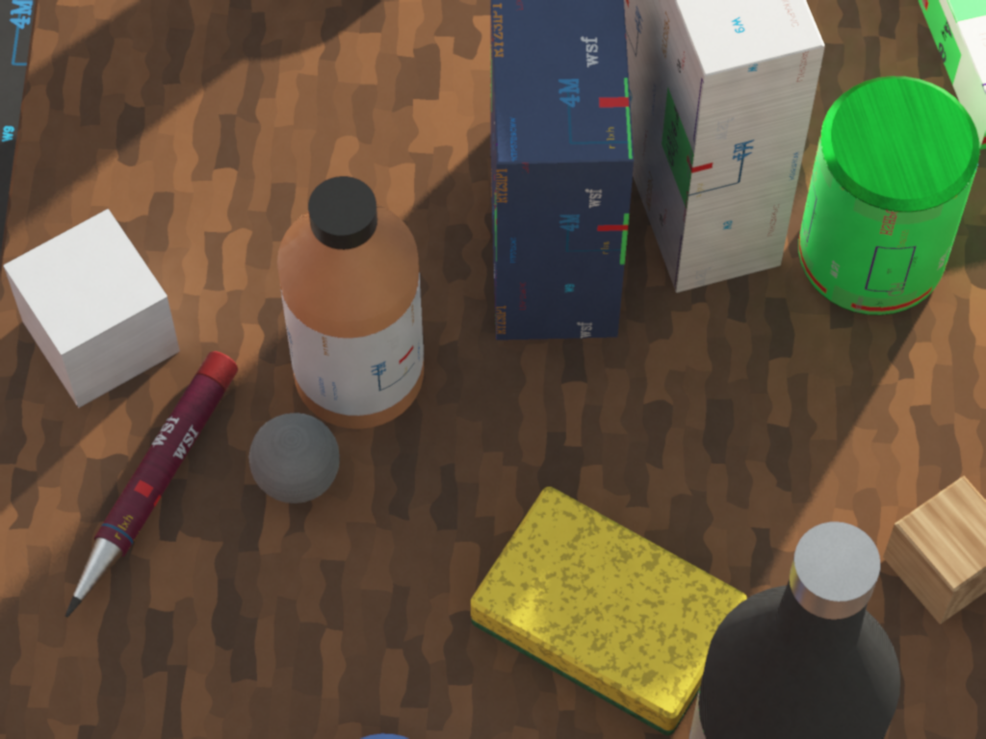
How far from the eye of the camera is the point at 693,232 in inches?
49.38

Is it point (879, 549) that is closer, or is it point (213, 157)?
point (879, 549)

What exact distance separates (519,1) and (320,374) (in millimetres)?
198

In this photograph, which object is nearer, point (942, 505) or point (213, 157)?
point (942, 505)

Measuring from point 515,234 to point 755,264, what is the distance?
159mm

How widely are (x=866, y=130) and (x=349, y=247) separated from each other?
25.4cm

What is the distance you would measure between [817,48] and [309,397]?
30.3 cm

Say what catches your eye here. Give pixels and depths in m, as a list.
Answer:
- sponge (604,609): 1.201 m
- cube (92,307): 1.238 m

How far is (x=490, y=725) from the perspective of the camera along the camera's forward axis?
1204mm

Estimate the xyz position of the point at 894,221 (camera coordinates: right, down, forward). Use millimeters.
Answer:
(186, -69, 1214)

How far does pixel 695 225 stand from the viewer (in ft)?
4.097

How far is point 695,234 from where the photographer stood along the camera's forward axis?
125.7 cm

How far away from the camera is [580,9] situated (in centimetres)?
118.0

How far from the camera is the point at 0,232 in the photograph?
7.589ft

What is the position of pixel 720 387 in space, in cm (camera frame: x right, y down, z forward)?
(11.2, 0.9, 128.3)

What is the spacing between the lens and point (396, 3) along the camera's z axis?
54.52 inches

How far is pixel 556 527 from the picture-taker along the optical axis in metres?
1.220
